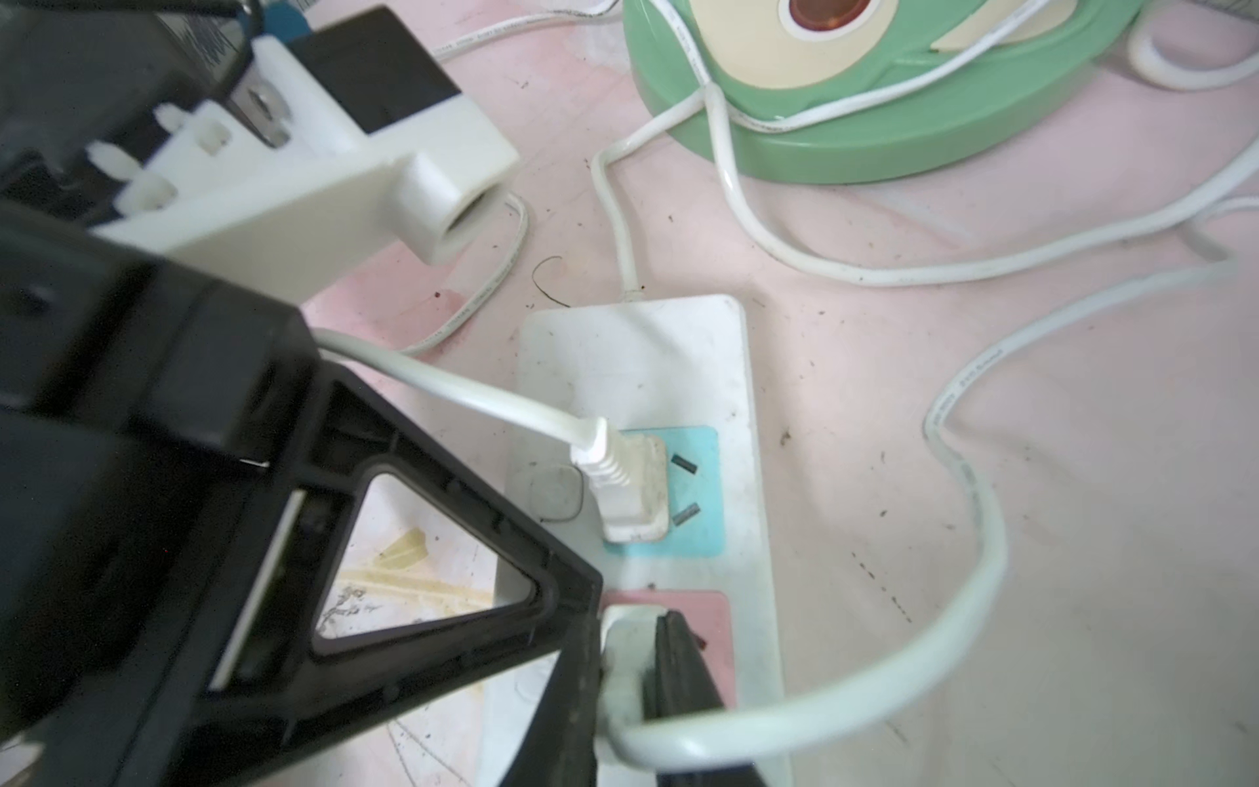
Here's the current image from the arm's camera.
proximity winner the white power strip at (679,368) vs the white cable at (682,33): white power strip
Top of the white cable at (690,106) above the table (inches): 0.9
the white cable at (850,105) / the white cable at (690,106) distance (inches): 2.4
